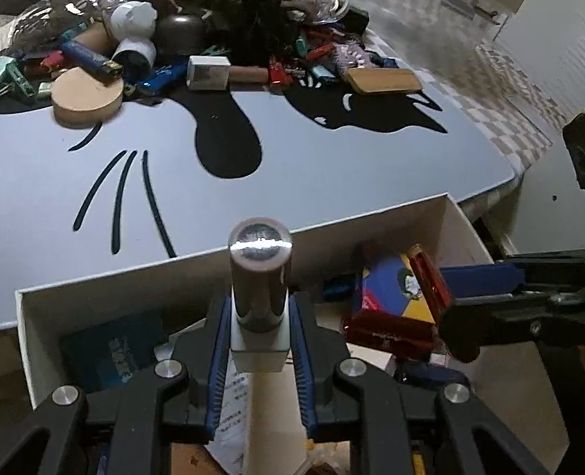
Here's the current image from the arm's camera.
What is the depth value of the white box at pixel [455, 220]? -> 26.8 centimeters or so.
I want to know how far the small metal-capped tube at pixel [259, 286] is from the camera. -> Estimated at 8.7 centimeters.
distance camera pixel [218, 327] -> Depth: 9.8 centimeters.
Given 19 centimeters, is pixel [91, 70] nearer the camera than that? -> No
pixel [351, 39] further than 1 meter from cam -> No
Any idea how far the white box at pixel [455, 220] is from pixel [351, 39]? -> It comes to 34.5 centimeters.
